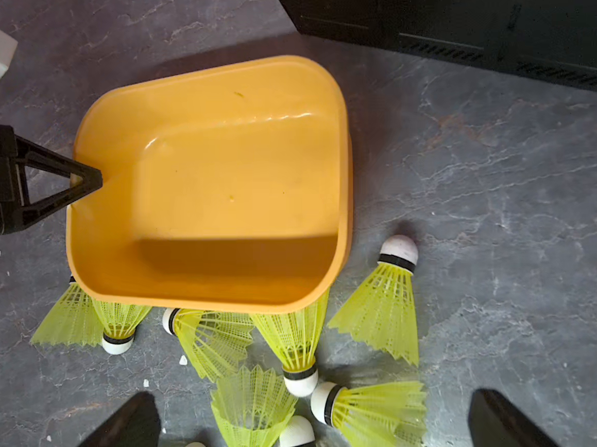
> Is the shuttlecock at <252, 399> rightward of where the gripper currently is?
nope
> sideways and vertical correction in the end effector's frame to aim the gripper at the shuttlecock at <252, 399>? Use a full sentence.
To center the shuttlecock at <252, 399> on the tool axis, the gripper moves 49 millimetres left and 157 millimetres down.
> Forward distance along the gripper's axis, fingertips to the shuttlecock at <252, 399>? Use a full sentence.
The fingertips would draw even with the shuttlecock at <252, 399> after a forward move of 124 millimetres.
